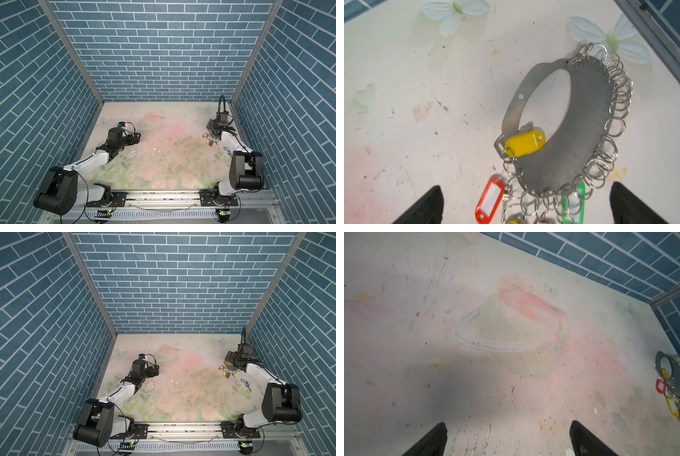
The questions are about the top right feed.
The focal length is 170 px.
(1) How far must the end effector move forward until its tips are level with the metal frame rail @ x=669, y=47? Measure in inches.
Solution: Approx. 7.9 inches.
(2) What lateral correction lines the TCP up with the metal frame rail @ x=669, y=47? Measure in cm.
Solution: 22.7 centimeters right.
